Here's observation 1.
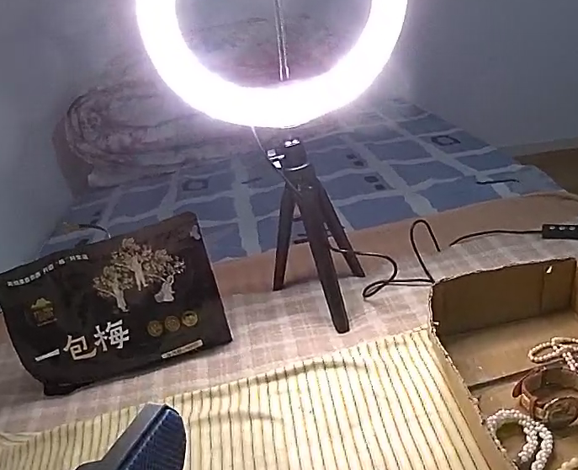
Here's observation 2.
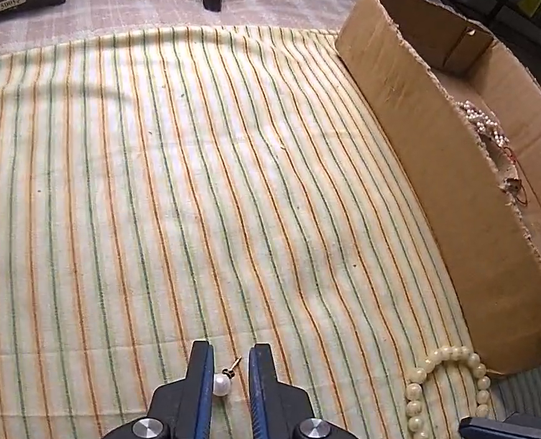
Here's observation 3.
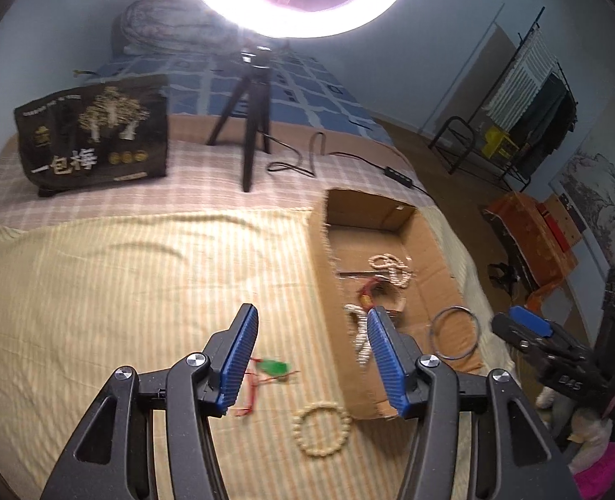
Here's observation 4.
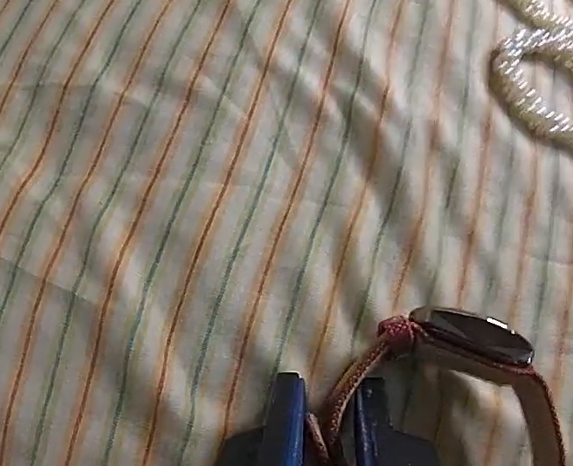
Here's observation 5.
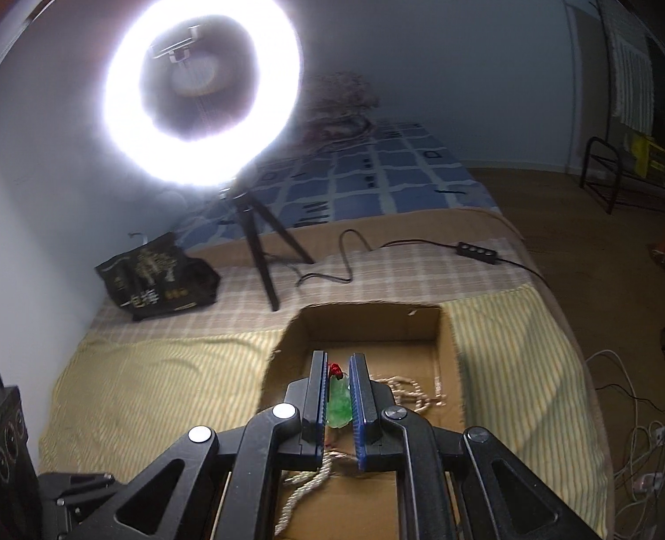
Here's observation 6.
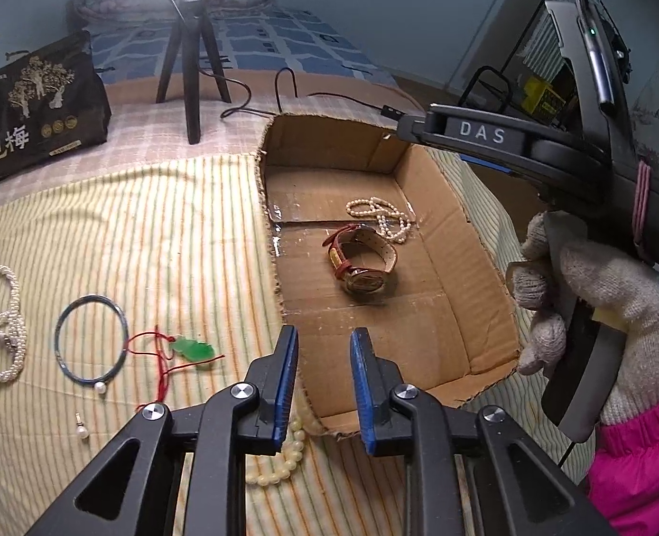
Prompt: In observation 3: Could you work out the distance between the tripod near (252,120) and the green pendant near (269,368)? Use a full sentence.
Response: Measured in 3D, the distance from the tripod near (252,120) to the green pendant near (269,368) is 30.0 centimetres.

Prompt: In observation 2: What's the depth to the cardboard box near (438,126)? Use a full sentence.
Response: From the lens, the cardboard box near (438,126) is about 18.4 centimetres away.

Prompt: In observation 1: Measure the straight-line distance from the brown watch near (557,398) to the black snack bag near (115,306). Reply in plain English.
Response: Straight-line distance, the brown watch near (557,398) to the black snack bag near (115,306): 42.4 centimetres.

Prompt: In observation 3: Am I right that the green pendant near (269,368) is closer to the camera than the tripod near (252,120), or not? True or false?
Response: true

